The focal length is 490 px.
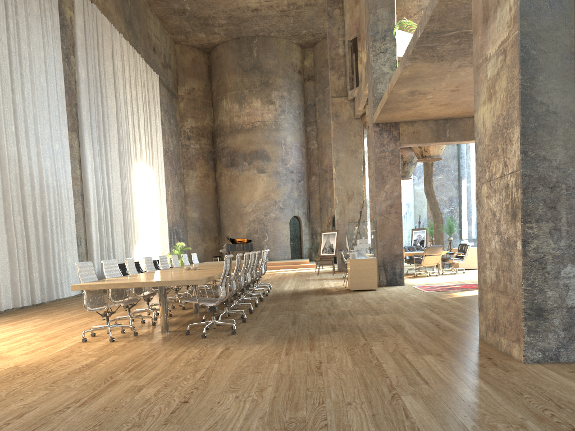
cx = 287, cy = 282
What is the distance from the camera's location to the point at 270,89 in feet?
81.6

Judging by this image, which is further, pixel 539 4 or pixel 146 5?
pixel 146 5

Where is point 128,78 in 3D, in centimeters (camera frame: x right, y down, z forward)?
(-569, -729, 1763)

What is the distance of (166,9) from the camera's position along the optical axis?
70.2 ft

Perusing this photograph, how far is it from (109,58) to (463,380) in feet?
53.2

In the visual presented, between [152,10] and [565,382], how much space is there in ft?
76.0

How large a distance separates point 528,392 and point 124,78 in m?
17.6

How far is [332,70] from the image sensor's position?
60.2 ft

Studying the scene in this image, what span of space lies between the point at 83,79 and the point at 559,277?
46.0 ft

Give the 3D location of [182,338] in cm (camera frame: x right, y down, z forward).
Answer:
(-132, 71, 622)

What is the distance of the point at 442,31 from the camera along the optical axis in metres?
6.60

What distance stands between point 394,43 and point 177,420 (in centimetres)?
1091

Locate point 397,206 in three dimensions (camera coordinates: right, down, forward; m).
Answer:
(2.61, -1.80, 11.71)

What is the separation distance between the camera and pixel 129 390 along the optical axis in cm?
400

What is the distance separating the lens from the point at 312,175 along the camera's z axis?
1059 inches

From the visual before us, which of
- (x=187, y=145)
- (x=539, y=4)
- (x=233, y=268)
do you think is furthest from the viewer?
(x=187, y=145)

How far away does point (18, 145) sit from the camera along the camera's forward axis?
10712mm

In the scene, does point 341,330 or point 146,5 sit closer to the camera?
point 341,330

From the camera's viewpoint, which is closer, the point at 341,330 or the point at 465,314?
the point at 341,330

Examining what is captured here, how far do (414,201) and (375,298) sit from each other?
1861 centimetres

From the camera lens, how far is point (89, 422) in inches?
129

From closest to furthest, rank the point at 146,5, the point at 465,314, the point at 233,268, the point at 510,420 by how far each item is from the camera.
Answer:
the point at 510,420, the point at 465,314, the point at 233,268, the point at 146,5

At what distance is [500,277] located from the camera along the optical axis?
183 inches
